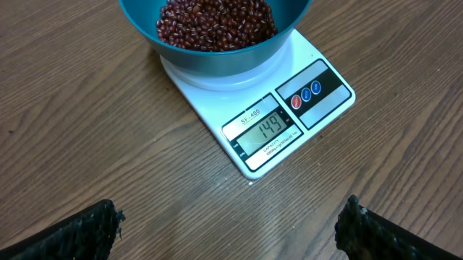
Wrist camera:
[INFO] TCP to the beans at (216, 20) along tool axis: 185 mm
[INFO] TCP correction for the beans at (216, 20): 15 mm left and 68 mm up
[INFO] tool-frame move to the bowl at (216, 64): 12 mm left, 37 mm up and 122 mm forward
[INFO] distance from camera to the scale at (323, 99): 251 mm
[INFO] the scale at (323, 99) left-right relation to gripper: right
